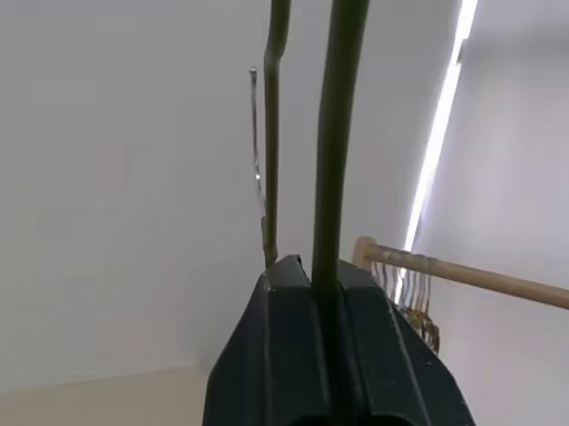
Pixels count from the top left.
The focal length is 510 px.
what is distance of the spot at x=339, y=322 to the camera
[centimeters]
Close to 7.1 centimeters.
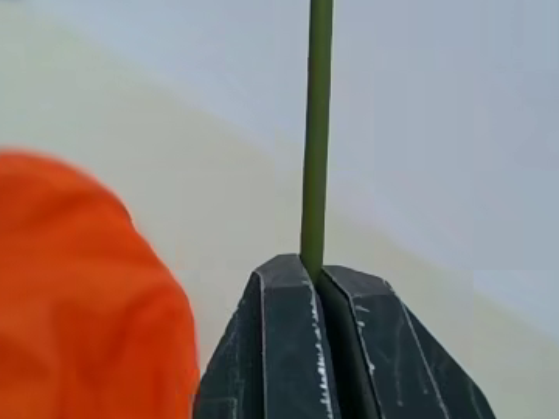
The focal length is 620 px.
what is distance of the spot at x=61, y=399 to the camera
[centimeters]
Close to 26.0 centimeters.
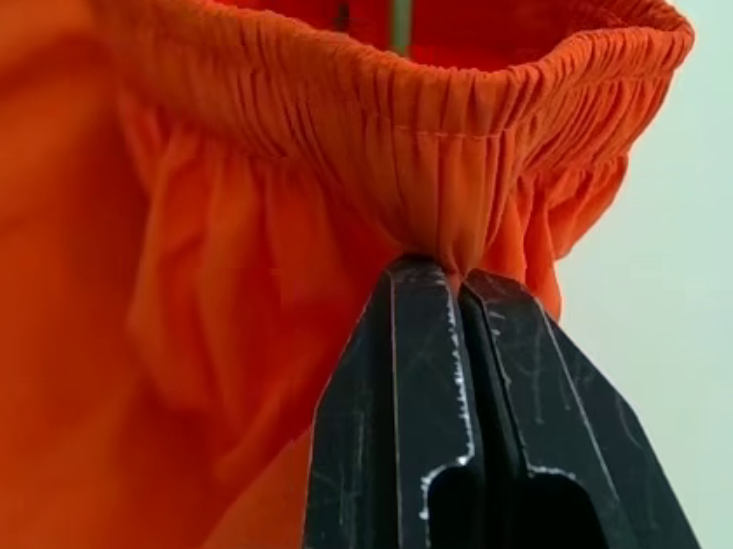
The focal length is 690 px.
what is distance of the spot at x=501, y=447 to the camera
[centimeters]
Close to 6.3 centimeters.
